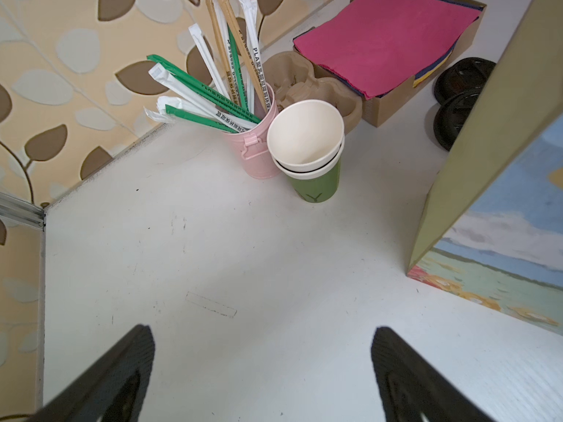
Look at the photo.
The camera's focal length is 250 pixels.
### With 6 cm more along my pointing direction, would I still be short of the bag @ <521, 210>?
No.

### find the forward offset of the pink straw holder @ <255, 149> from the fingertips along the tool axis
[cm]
29.0 cm.

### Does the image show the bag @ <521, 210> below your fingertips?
No.

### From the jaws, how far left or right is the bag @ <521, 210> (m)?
0.126 m right.

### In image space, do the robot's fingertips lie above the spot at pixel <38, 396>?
Yes.

